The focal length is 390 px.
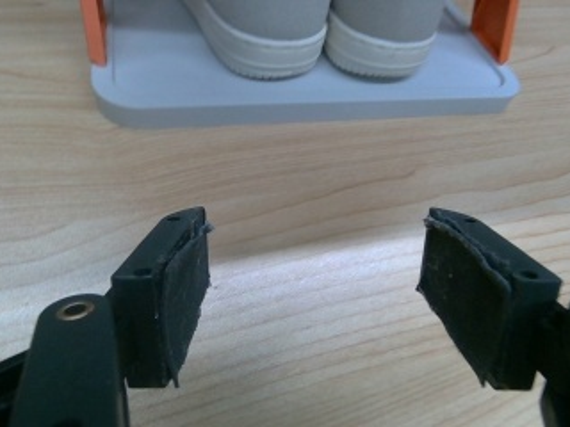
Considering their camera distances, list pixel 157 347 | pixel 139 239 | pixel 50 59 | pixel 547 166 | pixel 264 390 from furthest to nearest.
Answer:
1. pixel 547 166
2. pixel 50 59
3. pixel 139 239
4. pixel 264 390
5. pixel 157 347

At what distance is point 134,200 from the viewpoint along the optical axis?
0.156m

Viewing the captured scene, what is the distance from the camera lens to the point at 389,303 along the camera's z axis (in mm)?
150

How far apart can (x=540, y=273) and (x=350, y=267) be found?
0.097 metres

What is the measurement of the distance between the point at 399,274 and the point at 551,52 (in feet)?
0.826

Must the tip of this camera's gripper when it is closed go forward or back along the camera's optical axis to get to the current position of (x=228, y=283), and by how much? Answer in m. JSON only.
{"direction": "forward", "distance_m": 0.030}

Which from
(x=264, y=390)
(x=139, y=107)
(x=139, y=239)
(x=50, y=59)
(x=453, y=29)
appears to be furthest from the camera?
(x=453, y=29)

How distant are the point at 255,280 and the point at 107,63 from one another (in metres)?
0.127

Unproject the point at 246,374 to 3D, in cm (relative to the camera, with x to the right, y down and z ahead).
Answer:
(-1.3, 5.3, 12.7)

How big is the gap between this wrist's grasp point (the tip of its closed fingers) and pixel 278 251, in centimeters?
4.3

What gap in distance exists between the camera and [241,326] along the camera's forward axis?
0.444 ft

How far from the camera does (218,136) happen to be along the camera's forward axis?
18.3cm

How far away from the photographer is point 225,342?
131mm

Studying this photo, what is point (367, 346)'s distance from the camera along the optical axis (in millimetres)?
139

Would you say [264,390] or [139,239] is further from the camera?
[139,239]

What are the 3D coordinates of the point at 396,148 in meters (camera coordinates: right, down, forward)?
(0.058, -0.034, 0.201)

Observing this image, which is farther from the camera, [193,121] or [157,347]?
[193,121]

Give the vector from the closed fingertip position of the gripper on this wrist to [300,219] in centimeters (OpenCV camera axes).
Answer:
(-0.2, -0.5, 5.2)

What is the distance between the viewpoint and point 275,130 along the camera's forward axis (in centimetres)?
19.2

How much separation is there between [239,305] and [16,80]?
0.498ft

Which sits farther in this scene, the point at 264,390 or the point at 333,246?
the point at 333,246

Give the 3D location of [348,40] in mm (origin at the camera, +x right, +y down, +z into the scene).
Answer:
(32, -88, 196)

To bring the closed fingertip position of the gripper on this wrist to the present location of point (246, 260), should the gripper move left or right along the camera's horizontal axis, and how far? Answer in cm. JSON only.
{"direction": "left", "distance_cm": 2.3}

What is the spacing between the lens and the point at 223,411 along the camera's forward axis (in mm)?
120

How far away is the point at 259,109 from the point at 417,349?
0.125 metres

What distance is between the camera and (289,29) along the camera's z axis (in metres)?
0.179

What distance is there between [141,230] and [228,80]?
9.1 cm
